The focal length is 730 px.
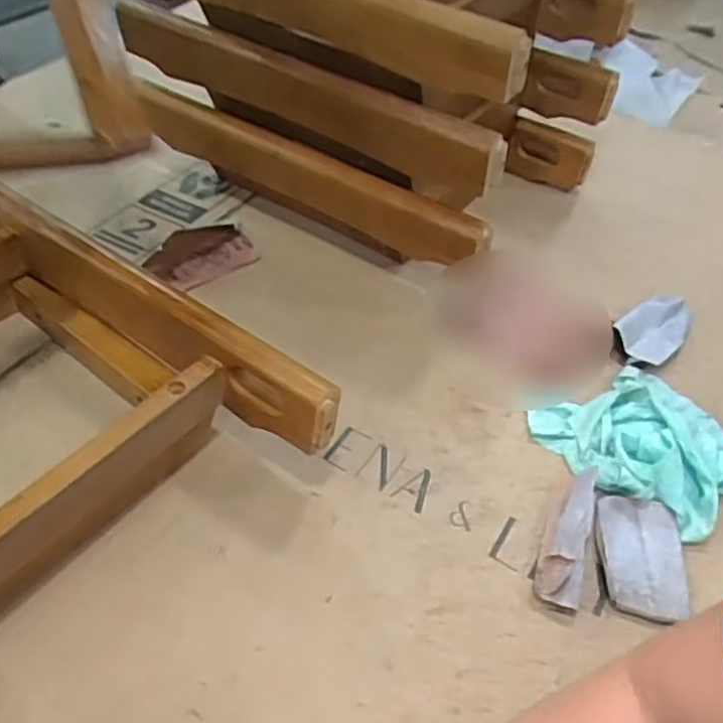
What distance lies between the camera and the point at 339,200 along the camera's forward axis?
800 millimetres

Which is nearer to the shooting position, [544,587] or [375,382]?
[544,587]

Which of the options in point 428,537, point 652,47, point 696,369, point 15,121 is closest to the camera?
point 428,537

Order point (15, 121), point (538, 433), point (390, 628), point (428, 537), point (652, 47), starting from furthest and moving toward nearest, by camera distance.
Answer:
point (652, 47)
point (15, 121)
point (538, 433)
point (428, 537)
point (390, 628)

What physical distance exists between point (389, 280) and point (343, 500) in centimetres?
31.6

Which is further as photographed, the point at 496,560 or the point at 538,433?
the point at 538,433

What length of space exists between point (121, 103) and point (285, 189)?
9.76 inches

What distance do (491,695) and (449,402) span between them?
0.273 meters

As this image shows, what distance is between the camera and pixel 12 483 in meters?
0.620

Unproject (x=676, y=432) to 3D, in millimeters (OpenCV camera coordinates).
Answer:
(281, 63, 652)

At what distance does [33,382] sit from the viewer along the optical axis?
27.48 inches

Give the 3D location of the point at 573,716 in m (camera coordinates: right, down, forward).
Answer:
(0.089, 0.149, 0.308)

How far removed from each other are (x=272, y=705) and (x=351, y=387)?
0.994ft

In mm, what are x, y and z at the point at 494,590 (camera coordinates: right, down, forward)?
(105, 181, 577)

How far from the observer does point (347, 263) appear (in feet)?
2.852

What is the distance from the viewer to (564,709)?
0.313m

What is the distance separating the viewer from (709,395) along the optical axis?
28.57 inches

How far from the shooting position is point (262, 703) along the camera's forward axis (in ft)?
1.646

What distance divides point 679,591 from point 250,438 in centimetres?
37.8

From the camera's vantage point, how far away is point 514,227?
919 mm

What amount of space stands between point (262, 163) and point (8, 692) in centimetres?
58.2

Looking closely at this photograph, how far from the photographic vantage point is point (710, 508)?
0.617m

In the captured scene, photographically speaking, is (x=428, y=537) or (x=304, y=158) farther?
(x=304, y=158)
